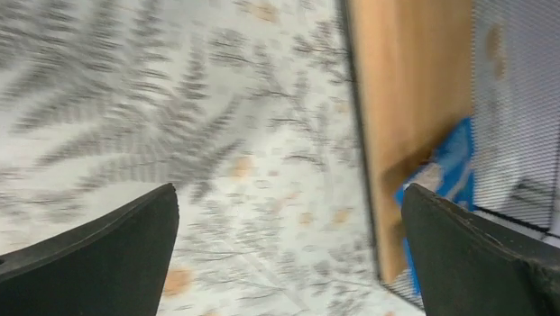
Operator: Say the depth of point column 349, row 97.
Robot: 29.5cm
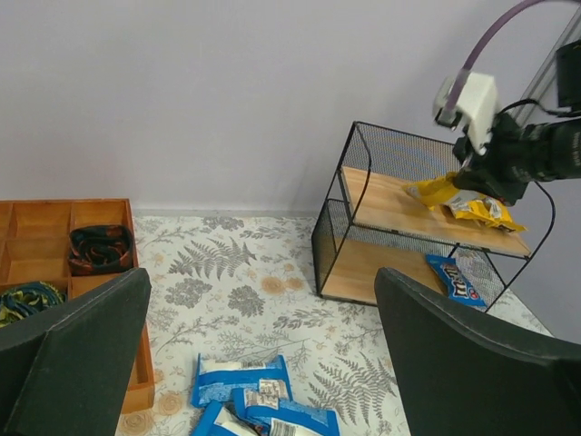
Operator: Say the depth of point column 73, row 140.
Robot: 60.0cm
